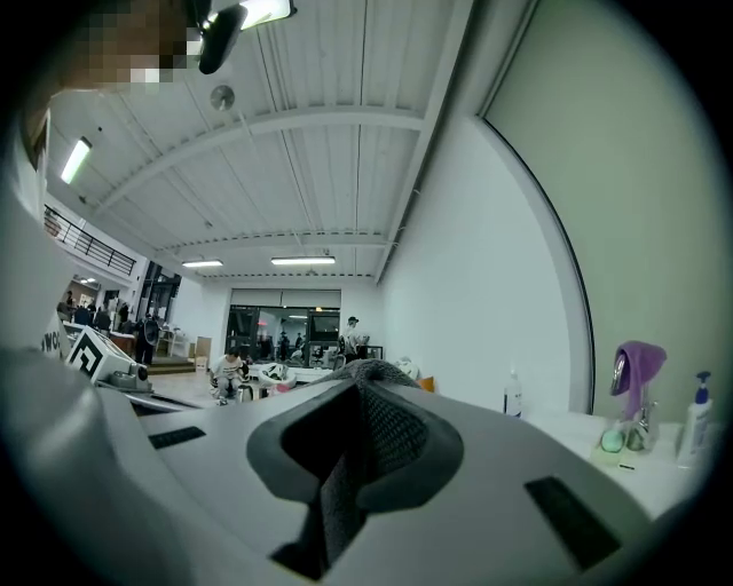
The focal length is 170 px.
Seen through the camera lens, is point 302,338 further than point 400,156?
Yes

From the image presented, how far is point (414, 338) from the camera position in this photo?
77.10 inches

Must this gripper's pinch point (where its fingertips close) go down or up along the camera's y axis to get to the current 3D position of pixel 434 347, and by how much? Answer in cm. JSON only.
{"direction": "down", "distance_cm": 38.8}

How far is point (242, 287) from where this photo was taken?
4433 millimetres

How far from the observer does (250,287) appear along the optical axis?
174.73 inches

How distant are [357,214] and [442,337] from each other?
2.015m

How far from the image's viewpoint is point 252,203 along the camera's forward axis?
201.8 cm

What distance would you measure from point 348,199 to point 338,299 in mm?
2807

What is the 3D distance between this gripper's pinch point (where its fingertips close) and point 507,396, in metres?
0.624

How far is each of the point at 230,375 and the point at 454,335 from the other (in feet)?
10.548

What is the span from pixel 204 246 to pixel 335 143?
10.866ft

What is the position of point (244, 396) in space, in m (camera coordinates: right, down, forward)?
(-1.026, 0.868, 1.209)

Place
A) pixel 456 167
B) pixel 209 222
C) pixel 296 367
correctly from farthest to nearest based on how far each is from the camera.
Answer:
pixel 296 367 → pixel 209 222 → pixel 456 167

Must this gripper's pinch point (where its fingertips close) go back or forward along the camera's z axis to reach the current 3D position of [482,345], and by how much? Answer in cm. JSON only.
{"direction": "forward", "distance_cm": 70.9}

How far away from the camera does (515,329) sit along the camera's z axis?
59.9cm

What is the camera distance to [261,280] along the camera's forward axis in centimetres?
443.6

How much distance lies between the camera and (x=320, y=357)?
4.195 m

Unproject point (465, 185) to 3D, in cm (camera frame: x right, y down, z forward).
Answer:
(67.4, -72.8, 92.2)

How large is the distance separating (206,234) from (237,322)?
266.2cm

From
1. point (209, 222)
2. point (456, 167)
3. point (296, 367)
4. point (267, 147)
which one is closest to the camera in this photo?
point (456, 167)

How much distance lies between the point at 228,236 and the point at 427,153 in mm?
3419

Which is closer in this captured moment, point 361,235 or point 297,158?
point 297,158

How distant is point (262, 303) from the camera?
14.313 ft

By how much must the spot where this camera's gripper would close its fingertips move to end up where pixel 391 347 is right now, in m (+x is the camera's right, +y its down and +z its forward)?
(0.547, 0.909, 3.084)

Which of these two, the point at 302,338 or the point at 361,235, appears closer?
the point at 361,235

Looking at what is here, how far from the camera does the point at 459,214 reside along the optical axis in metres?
1.032

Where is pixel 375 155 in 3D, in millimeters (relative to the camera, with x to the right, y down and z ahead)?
(127, -1456, 1480)
